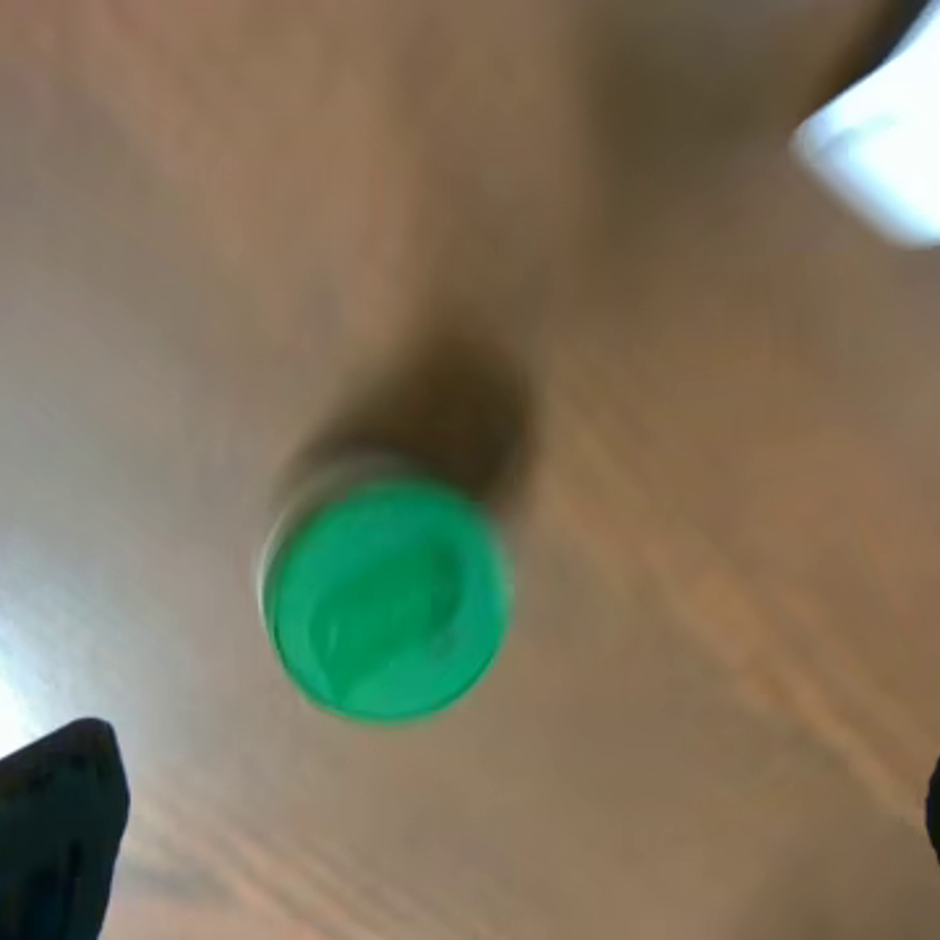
**Question:** What left-right shift would put the TCP in line with the green-lidded jar?
**Answer:** left 3.7 centimeters

**Question:** how far away is the green-lidded jar from the camera in this shot
**Answer:** about 23.5 centimeters

